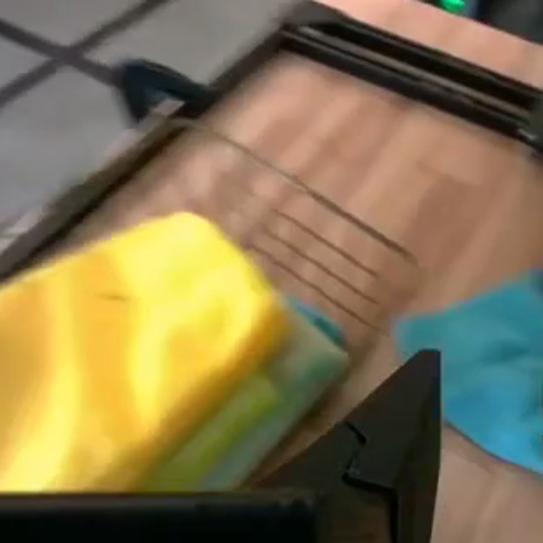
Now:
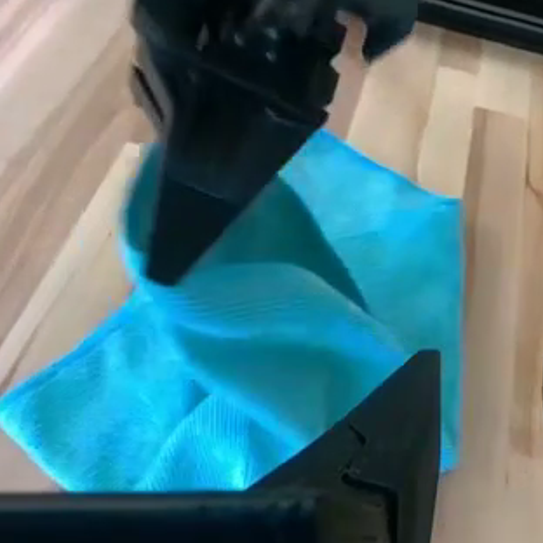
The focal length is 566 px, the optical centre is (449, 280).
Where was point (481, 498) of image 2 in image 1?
out of view
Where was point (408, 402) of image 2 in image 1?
on the gripper
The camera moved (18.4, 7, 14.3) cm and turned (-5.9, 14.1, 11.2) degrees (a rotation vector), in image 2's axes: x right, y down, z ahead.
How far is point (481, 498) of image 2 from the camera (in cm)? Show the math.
In image 1: out of view, so can't triangulate
Depth by eye ≈ 29.5 cm
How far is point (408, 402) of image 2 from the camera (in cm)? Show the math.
In image 1: it moves with the camera, so can't triangulate
Depth by eye ≈ 8.0 cm
